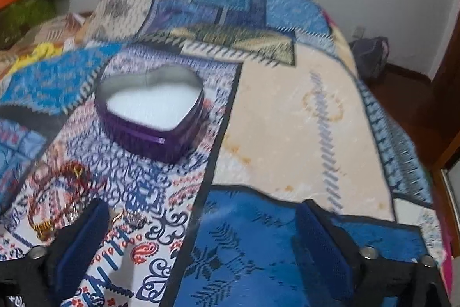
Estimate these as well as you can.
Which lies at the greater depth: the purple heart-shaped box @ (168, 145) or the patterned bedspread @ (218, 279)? The purple heart-shaped box.
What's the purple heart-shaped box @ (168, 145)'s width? 8.8 centimetres.
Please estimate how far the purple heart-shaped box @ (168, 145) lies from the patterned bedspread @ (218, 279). 10.1 centimetres.
